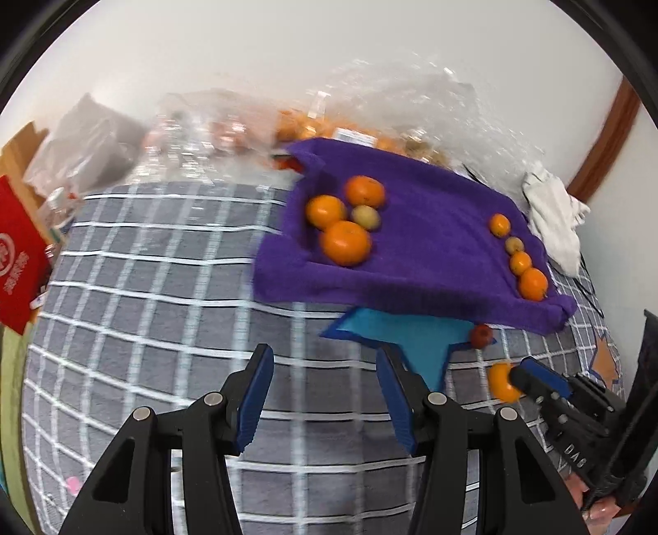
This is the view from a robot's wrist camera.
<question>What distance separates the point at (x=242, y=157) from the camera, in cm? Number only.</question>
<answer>25.3</answer>
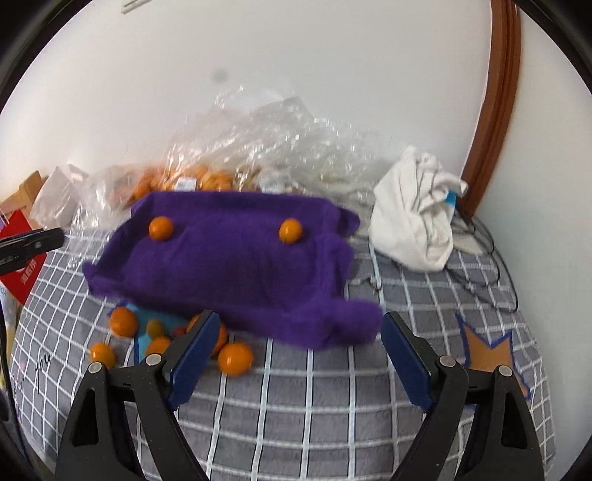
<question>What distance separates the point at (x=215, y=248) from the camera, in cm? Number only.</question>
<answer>30.7</answer>
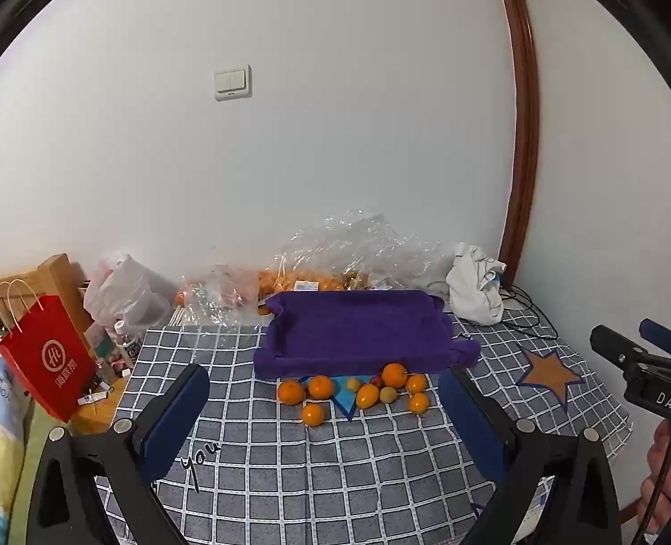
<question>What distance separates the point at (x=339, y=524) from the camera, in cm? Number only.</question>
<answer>21.9</answer>
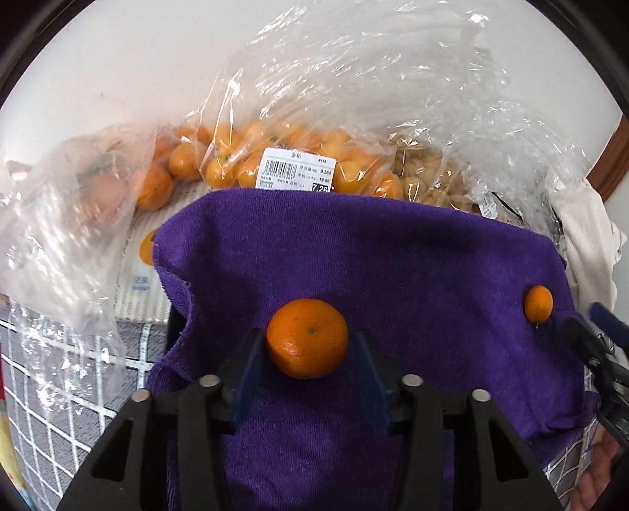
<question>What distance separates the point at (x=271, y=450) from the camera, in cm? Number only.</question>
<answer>9.8</answer>
